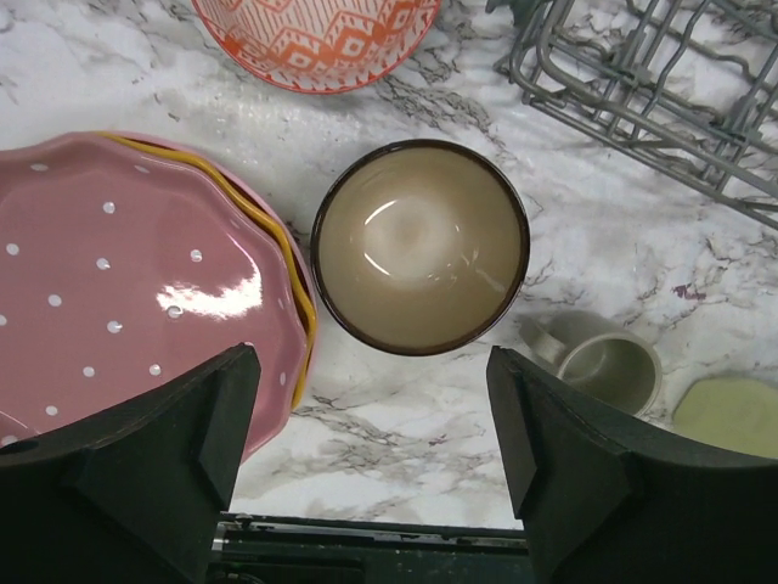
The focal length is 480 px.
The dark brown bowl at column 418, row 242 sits 16.5 centimeters from the gripper's fingertips.
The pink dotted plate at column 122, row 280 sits 16.8 centimeters from the gripper's fingertips.
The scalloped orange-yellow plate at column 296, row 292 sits 11.4 centimeters from the gripper's fingertips.
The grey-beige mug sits 23.4 centimeters from the gripper's fingertips.
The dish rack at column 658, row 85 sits 25.4 centimeters from the gripper's fingertips.
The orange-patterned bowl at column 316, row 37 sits 19.2 centimeters from the gripper's fingertips.
